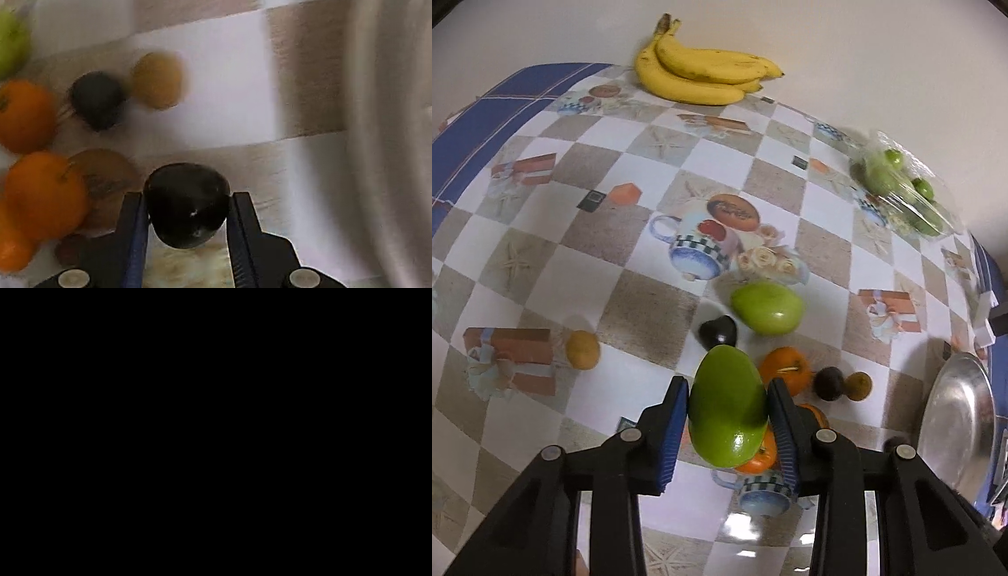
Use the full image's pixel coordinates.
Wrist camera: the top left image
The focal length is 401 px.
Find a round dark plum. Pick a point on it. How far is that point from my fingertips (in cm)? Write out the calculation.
Where the fingertips would meet: pixel (186, 212), depth ≈ 12.9 cm
Round dark plum: pixel (186, 205), depth ≈ 11.6 cm
Forward = object depth - fingertip depth = 11.6 - 12.9 = -1.3 cm
Right of the fingertips ≈ 0.0 cm
Down from the fingertips ≈ -0.6 cm
Distance = √(forward² + right² + down²) = √((-1.3)² + 0.0² + (-0.6)²) = 1.4 cm
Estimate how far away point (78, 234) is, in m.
0.177
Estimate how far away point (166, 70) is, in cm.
16.3
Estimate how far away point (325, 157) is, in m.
0.152
